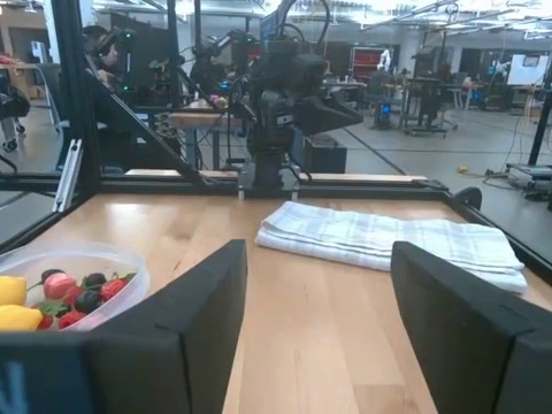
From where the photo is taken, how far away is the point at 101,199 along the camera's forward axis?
0.721m

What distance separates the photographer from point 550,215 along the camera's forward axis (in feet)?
9.898

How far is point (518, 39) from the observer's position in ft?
14.003

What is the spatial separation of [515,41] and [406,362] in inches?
205.44

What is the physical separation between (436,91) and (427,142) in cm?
62.8

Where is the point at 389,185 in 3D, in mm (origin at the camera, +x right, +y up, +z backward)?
(247, 46, -807)

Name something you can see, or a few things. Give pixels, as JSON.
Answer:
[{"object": "folded white checked cloth", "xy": [391, 237]}]

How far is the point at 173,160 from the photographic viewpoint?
29.30 inches

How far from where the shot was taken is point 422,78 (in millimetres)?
4470

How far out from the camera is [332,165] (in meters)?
2.498

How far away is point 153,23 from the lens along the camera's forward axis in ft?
7.890

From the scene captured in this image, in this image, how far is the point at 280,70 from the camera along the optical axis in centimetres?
60.7

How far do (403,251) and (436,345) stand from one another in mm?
26

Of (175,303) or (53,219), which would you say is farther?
(53,219)

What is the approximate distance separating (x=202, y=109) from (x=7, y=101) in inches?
53.36

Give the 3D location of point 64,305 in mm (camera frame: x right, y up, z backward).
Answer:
(-201, -94, -356)

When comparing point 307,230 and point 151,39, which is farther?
point 151,39

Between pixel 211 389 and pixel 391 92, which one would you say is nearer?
pixel 211 389
